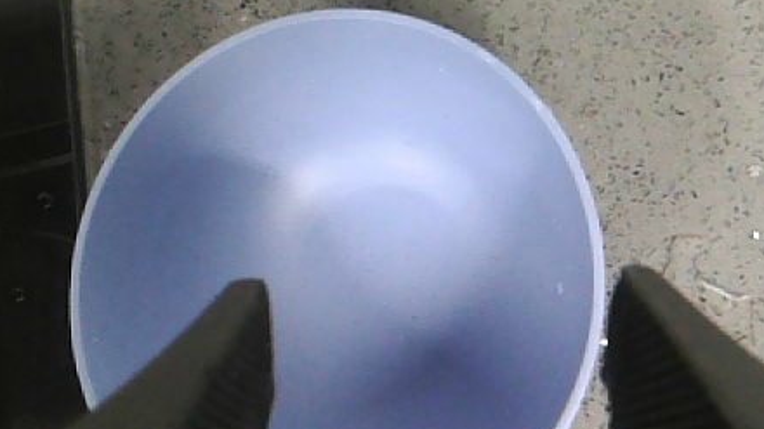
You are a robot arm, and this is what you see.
Prompt: Quick one: depth of the light blue bowl seen at [356, 160] (cm)?
Response: 30.6

Prompt: Is the light blue bowl seen at [356, 160] left or right of the gripper, and by how much (cm)? Count right as positive.
Response: -3.0

